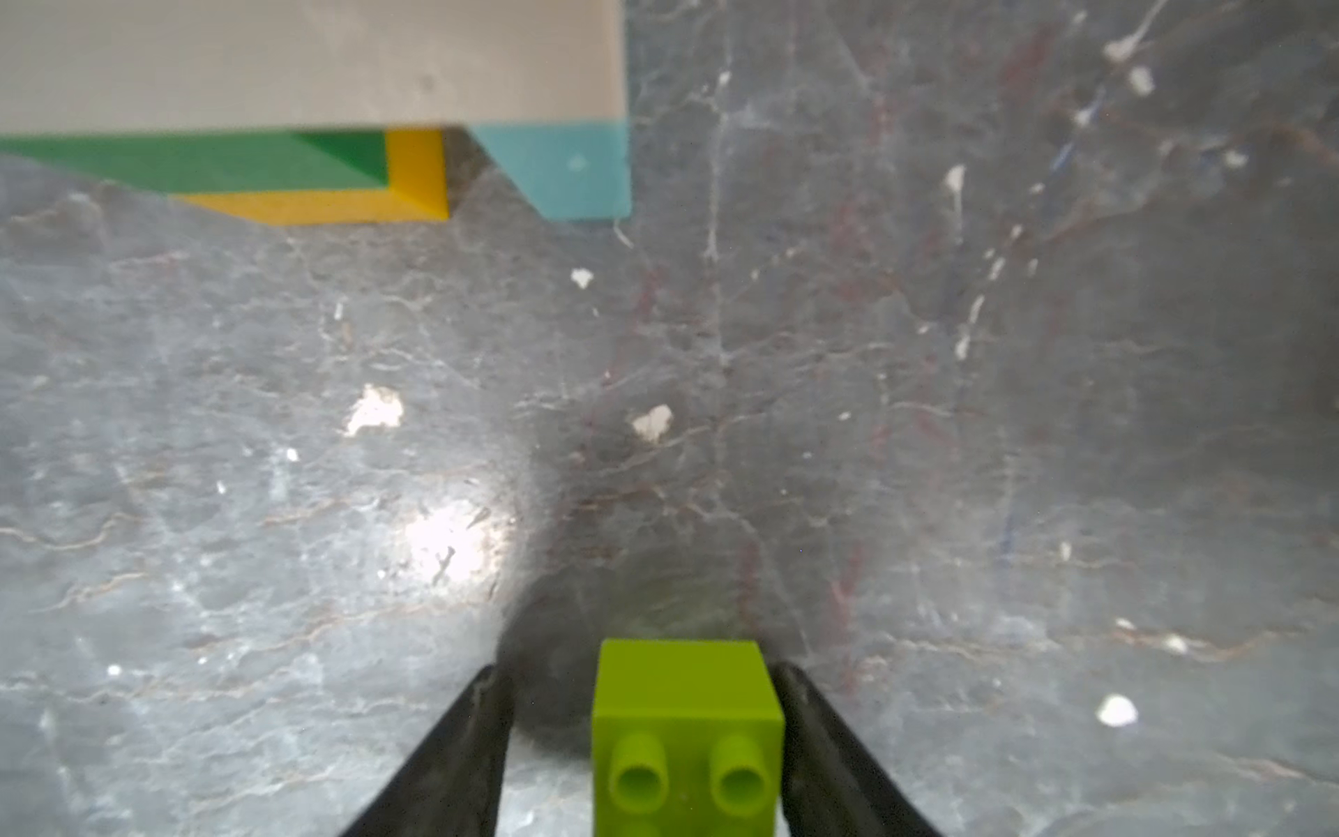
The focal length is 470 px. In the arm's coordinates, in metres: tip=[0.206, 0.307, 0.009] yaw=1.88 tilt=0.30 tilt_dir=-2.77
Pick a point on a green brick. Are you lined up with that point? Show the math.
Green brick: pixel (685, 719)
Where the gripper would land: (647, 686)
Offset right in the image ≈ 0.007 m
Offset up in the image ≈ 0.009 m (measured in the arm's xy plane; from this camera angle, the point appears below the landing spot)
Image right, in the arm's axes = (cos(yaw), sin(yaw)) = (cos(1.88), sin(1.88)) = (-0.304, 0.953)
Image up, in the arm's axes = (-sin(yaw), cos(yaw)) = (-0.953, -0.304)
Move = offset right * image right + offset up * image up = 0.007 * (-0.304, 0.953) + 0.009 * (-0.953, -0.304) = (-0.011, 0.004) m
Goal = tip + move = (0.206, 0.307) + (-0.011, 0.004) = (0.195, 0.311) m
Distance to move = sqrt((-0.011)^2 + 0.004^2) = 0.012 m
Lined up (within 0.02 m)? 0.012 < 0.02, so yes
